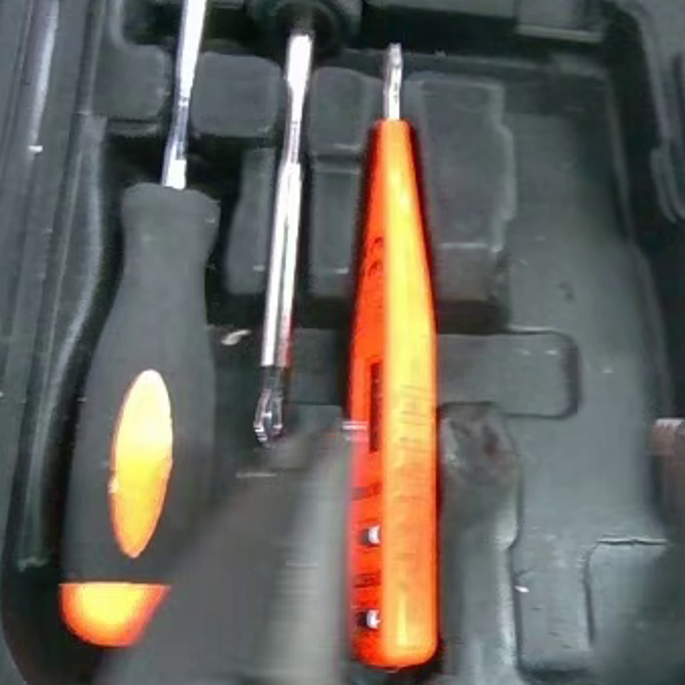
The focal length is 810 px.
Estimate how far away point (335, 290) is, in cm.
16.0
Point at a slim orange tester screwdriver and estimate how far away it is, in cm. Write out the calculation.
Position in the image: (394, 384)
Edges: (351, 357), (436, 357)
Apparent size = 436 - 351 = 85 px
Actual size ~ 1.7 cm
Depth = focal length * actual size / apparent size = 810 * 1.7 / 85 = 16.2 cm
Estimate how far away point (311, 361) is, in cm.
16.1
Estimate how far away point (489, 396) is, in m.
0.170
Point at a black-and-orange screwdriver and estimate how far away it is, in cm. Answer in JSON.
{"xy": [132, 467], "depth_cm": 13.5}
